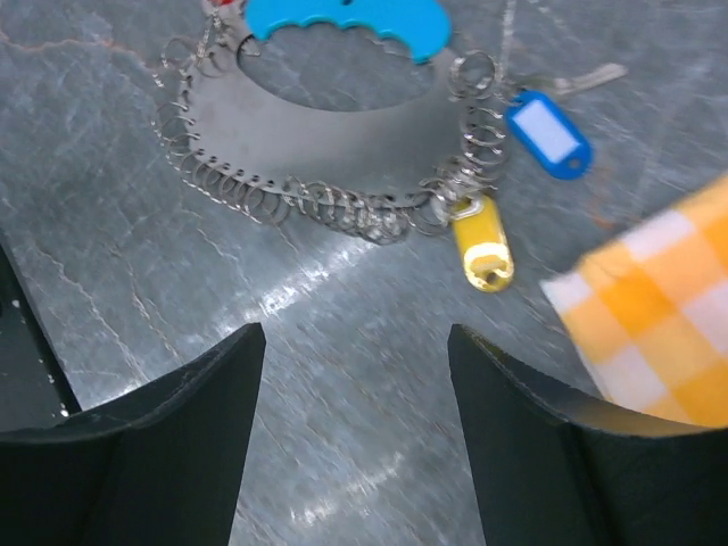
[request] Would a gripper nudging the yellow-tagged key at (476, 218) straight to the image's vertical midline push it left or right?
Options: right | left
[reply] left
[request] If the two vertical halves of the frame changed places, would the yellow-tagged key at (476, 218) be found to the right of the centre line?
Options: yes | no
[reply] no
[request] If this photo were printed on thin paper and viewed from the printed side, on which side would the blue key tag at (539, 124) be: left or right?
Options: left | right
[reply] right
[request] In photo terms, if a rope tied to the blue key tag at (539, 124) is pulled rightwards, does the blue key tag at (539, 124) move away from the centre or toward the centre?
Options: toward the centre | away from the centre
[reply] away from the centre
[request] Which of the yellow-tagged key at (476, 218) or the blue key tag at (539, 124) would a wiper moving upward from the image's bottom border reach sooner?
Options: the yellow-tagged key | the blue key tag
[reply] the yellow-tagged key
